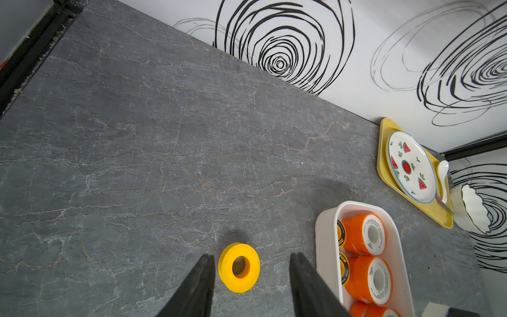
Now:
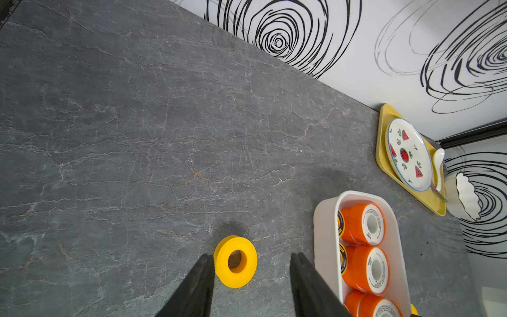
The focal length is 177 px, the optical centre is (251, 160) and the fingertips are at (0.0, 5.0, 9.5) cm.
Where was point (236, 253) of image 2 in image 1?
[240, 259]
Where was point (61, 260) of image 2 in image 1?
[83, 261]
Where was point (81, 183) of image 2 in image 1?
[103, 192]
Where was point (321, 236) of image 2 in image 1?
[322, 245]
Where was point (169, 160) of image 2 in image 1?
[179, 172]
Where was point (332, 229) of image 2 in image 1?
[332, 238]
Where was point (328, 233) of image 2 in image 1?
[328, 242]
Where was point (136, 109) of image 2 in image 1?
[152, 127]
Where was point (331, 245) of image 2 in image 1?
[331, 254]
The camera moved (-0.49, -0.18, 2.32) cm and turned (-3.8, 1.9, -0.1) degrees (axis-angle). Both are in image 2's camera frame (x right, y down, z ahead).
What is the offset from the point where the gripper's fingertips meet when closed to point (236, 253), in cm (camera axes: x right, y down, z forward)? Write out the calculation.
Same point in image 1: (240, 259)
Lens distortion: small
Without the rotation = (240, 259) rotated by (3.8, -1.9, 0.1) degrees = (234, 244)
Disparity in y = 244 - 253 = -9 px, too small to triangulate
Estimated depth ≈ 26.2 cm
Right of the camera ≈ -2.3 cm
Down from the camera ≈ 12.8 cm
Offset = (right, down, depth) - fingertips = (-2.3, 12.8, 26.2) - (0.0, 5.0, 9.5) = (-2.3, 7.8, 16.7) cm
Between the fingers? no
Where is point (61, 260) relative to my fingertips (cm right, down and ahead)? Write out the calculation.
Same point in image 1: (83, 261)
Lens distortion: small
Without the rotation = (83, 261) rotated by (3.8, -1.9, 0.1) degrees = (78, 249)
Disparity in x = 78 - 61 = 17 px
Pixels from centre = 78 - 251 = -173 px
Depth = (focal length × move right - pixels from centre × move ahead) / disparity = (177 × (-0.49) - (-173) × 2.32) / 17 = (-86.73 - (-401.36)) / 17 = 314.63 / 17 = 18.5 cm
Right of the camera ≈ -20.0 cm
Down from the camera ≈ 9.8 cm
Offset = (right, down, depth) - fingertips = (-20.0, 9.8, 18.5) - (0.0, 5.0, 9.5) = (-20.0, 4.8, 9.0) cm
Between the fingers? no
